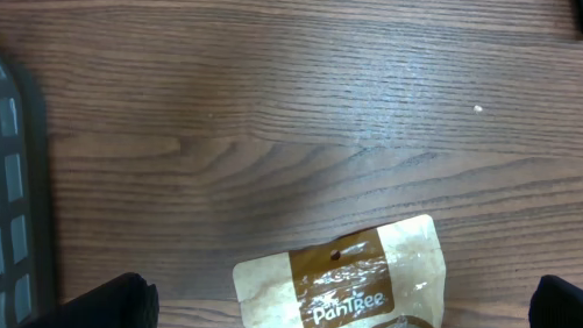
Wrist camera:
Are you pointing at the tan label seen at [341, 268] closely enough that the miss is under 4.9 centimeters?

No.

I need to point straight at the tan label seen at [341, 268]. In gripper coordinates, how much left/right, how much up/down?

Right: 0.9 centimeters, down: 11.7 centimeters.

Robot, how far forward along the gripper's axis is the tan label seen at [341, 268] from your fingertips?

Approximately 14.2 centimeters.

